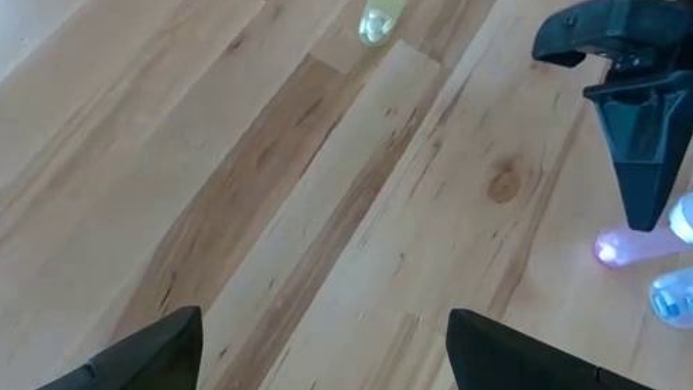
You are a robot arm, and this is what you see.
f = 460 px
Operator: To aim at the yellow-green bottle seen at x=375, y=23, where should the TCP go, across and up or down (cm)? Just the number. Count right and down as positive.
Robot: 4.3, -9.4
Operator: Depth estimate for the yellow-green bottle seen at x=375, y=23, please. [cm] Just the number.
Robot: 29.7
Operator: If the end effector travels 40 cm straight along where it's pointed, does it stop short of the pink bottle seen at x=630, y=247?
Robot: No.
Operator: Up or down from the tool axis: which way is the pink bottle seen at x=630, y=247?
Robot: down
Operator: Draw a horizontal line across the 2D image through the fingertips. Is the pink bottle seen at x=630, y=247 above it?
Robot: Yes.
